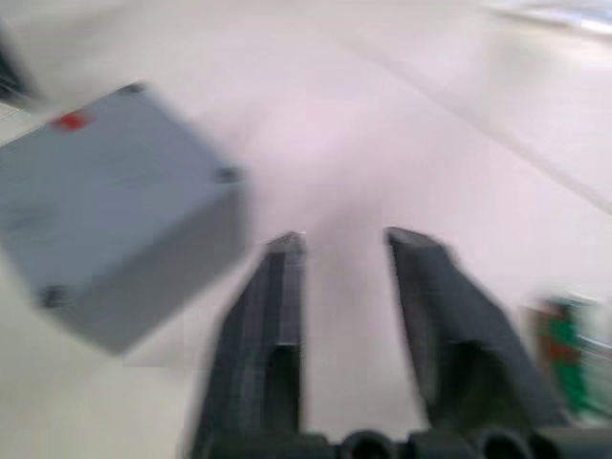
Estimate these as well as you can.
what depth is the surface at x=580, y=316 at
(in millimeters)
It's roughly 149 millimeters from the lens.
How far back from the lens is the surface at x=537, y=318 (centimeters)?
Close to 15.1 centimeters.
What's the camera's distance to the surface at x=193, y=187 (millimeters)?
It's about 125 millimeters away.
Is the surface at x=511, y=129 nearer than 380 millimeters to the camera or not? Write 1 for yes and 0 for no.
1
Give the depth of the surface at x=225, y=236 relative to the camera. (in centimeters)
Roughly 14.5 centimeters from the viewpoint.
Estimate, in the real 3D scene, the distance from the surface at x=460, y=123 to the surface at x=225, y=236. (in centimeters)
Straight line: 15.8 centimeters.
